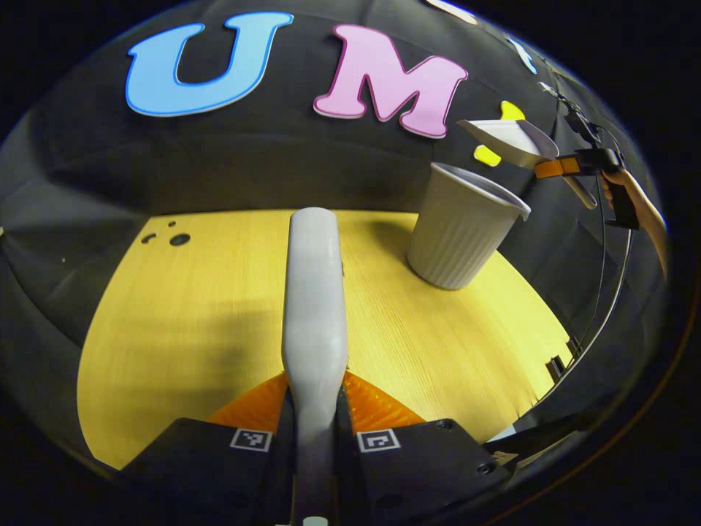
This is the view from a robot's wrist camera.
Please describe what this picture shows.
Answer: A gripper with orange fingers holds a grey handle over a yellow wooden table bearing a ribbed grey bin, while another gripper at the right holds a grey scoop-like object before a black backdrop with colourful letters.
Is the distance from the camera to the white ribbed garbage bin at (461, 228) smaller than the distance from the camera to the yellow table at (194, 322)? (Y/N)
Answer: N
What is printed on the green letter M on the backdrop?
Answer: The letter M is pink, not green, and nothing is visibly printed on it.
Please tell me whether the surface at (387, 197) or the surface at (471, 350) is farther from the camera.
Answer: The surface at (387, 197)
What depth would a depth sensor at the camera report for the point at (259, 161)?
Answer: 461mm
